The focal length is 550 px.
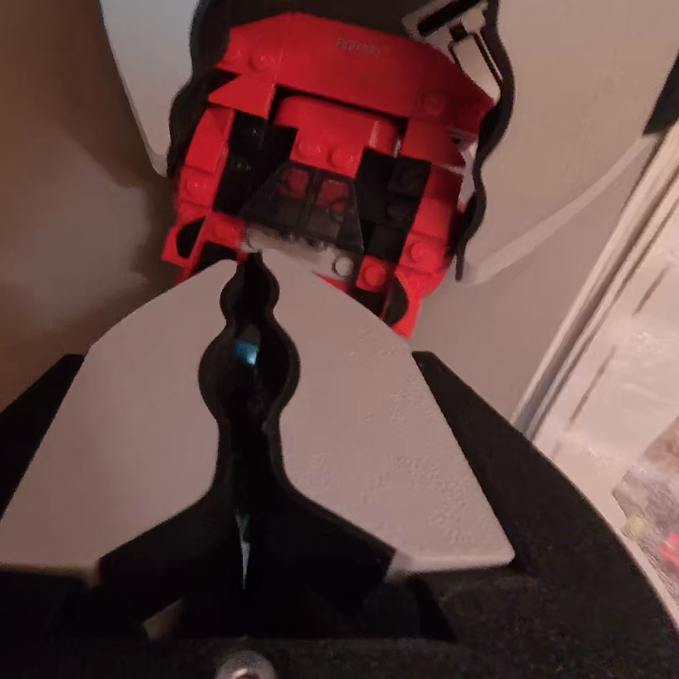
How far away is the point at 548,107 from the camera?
9.8 cm

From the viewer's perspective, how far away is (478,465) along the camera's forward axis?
3.19 inches

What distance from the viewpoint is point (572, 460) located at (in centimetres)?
15.8

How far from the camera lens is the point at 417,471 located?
0.079 metres

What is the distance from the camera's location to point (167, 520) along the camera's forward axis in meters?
0.067

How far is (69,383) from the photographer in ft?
0.275

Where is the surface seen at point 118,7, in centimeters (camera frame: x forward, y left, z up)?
(10.0, 4.4, 6.6)

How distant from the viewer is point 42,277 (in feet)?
0.525

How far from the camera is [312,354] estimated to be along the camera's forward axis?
0.314ft

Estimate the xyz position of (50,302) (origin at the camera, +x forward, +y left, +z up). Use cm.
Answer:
(16.1, 9.2, 1.2)

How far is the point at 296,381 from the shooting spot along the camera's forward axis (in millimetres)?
90
